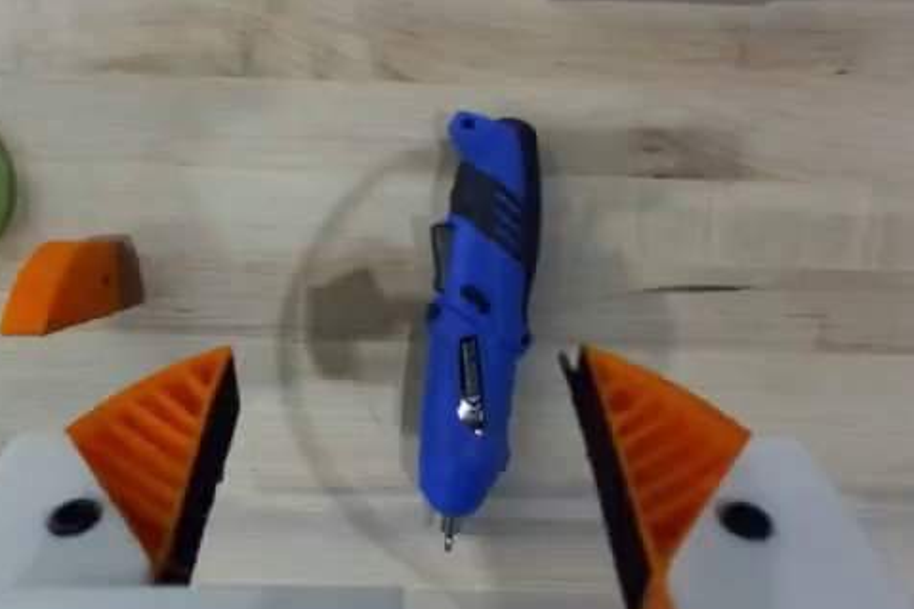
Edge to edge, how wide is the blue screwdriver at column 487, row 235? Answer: 5.1 centimeters
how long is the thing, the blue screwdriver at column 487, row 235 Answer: 19.8 centimeters
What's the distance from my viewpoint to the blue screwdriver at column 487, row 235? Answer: 34.0 centimeters
